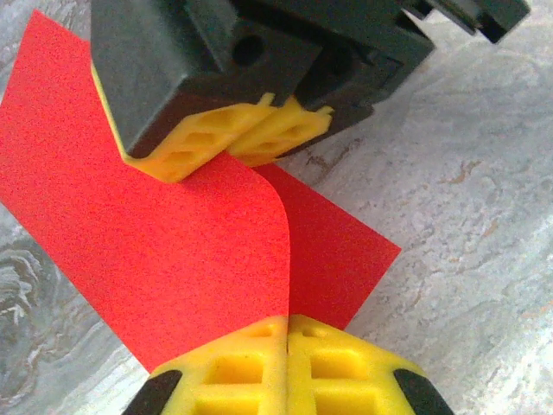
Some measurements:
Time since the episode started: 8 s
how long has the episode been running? The episode has been running for 8 s.
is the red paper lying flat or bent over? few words bent over on itself
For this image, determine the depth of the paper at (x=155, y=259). 13.9 centimeters
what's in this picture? Red paper on a grey marbled surface, with black and yellow gripper parts around it.
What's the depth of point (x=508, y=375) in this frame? 10.9 centimeters
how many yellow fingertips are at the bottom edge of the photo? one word Two
